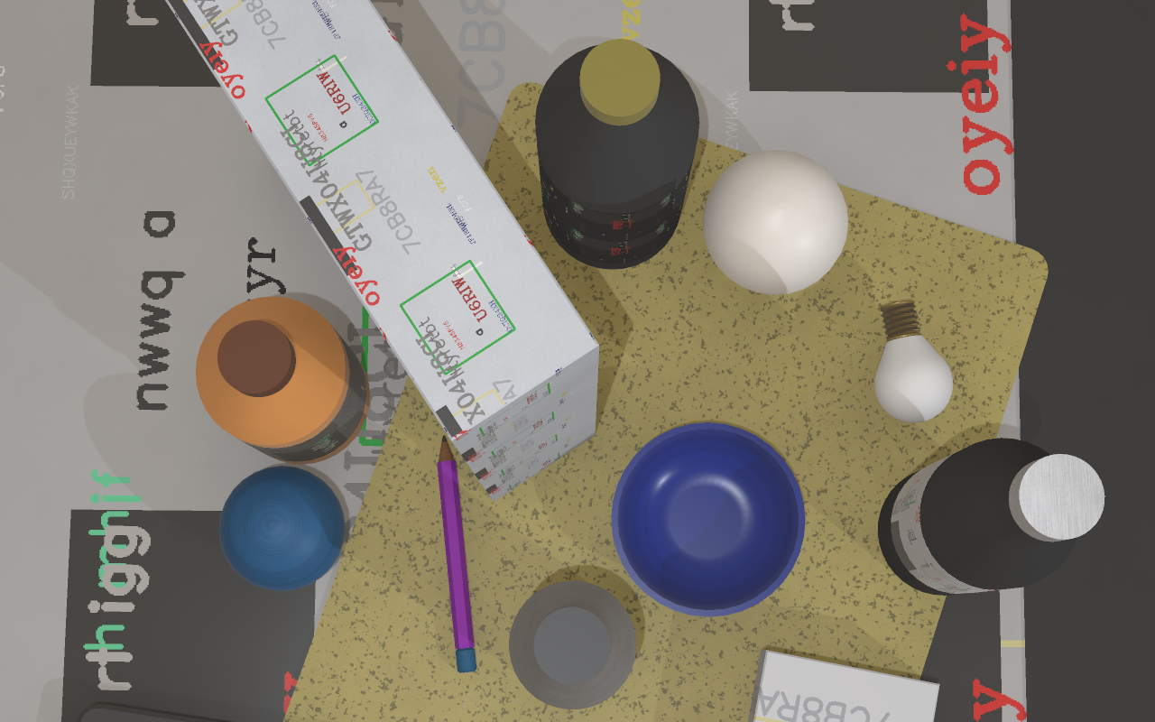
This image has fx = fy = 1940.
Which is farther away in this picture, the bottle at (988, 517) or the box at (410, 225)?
bottle
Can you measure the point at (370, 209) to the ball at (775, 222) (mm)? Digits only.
276
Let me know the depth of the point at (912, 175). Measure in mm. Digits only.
932
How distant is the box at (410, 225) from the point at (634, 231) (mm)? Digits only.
226
